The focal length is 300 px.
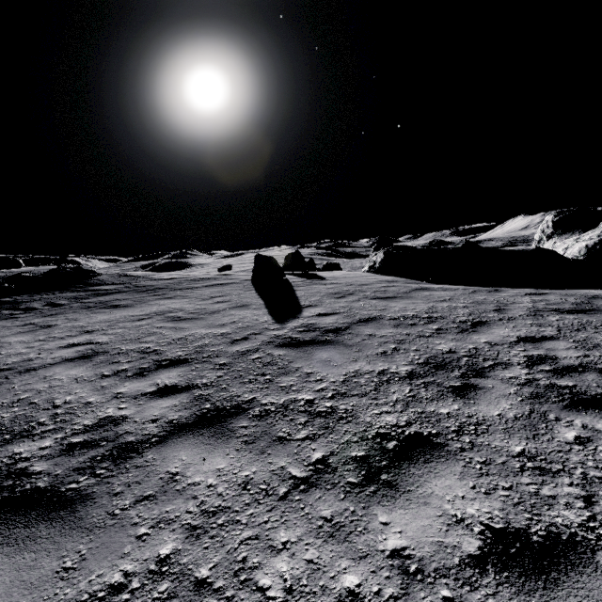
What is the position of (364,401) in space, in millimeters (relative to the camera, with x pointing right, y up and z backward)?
(763, -1204, -3617)

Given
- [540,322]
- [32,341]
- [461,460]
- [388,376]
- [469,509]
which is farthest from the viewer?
[32,341]

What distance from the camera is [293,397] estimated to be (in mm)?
3848

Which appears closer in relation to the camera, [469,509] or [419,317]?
[469,509]

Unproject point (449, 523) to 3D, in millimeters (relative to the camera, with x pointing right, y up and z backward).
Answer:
(1006, -1511, -2045)

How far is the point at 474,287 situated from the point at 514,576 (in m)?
10.1

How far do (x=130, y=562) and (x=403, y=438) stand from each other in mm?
2337

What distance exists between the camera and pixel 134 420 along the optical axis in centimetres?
364

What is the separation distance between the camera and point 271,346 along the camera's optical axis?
568 cm

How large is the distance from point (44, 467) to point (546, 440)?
477 cm

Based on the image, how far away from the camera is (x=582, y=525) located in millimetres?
1954

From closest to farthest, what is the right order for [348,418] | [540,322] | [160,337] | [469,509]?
[469,509] → [348,418] → [540,322] → [160,337]

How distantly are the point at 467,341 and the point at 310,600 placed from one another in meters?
4.53

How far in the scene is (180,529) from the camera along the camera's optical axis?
7.15ft

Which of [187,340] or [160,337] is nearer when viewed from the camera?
[187,340]

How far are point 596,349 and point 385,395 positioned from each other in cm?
342

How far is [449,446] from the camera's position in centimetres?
276

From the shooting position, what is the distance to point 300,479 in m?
2.53

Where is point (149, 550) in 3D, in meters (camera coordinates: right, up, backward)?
(-1.03, -1.70, -2.04)

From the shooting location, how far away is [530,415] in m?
3.09

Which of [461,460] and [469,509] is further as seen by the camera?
[461,460]

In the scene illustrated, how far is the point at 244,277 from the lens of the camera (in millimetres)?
16469

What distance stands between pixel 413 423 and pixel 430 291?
23.3ft
